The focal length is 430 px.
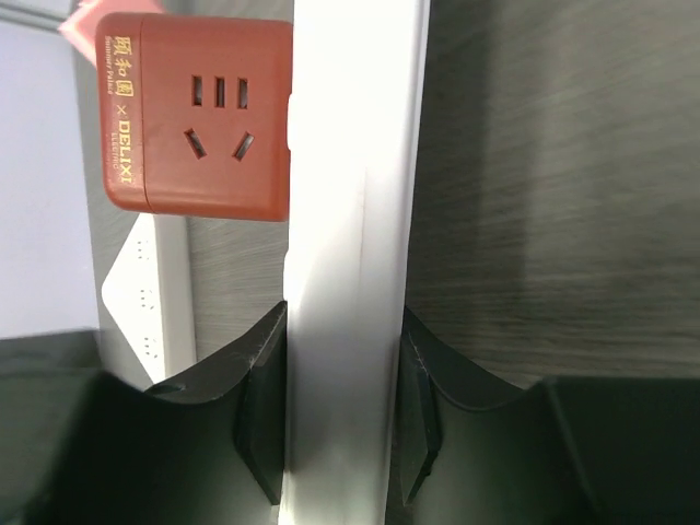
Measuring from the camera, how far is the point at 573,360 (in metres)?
0.13

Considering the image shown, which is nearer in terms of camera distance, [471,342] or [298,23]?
[298,23]

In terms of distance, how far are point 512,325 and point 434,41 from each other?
10.6 centimetres

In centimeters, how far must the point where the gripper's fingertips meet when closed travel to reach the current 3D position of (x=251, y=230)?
14.8

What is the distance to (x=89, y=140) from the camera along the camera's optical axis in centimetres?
69.0

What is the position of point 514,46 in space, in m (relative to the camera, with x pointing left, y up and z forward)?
(-0.051, 0.068, 0.133)

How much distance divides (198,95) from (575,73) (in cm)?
10.7

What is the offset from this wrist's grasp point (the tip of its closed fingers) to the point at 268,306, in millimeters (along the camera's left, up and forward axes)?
(49, -10, 118)

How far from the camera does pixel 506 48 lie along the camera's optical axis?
135 millimetres

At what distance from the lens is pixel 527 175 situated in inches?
5.25

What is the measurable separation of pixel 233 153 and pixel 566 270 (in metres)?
0.10

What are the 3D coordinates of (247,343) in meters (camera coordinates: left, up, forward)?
(0.025, -0.020, 0.102)

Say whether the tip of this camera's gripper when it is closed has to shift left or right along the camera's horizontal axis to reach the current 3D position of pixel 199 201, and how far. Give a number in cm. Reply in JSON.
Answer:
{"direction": "left", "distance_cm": 4.1}

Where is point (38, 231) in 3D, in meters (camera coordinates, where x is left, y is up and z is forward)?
(0.536, 0.053, 0.726)

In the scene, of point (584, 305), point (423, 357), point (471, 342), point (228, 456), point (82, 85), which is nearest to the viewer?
point (228, 456)

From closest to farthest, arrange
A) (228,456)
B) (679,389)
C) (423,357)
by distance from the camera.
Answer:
(679,389) < (228,456) < (423,357)

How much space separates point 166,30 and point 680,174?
0.14 m

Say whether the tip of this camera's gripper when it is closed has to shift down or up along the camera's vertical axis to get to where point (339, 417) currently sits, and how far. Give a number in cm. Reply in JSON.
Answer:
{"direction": "down", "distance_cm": 2.2}

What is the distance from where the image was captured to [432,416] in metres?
0.07

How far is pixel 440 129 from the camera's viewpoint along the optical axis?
6.21 inches

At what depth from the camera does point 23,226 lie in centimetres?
71.4

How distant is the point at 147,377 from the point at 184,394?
499mm

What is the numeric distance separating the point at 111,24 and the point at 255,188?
5.9cm

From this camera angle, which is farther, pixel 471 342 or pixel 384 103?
pixel 471 342

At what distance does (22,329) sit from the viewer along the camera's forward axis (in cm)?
70.4

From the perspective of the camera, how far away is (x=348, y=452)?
110 millimetres
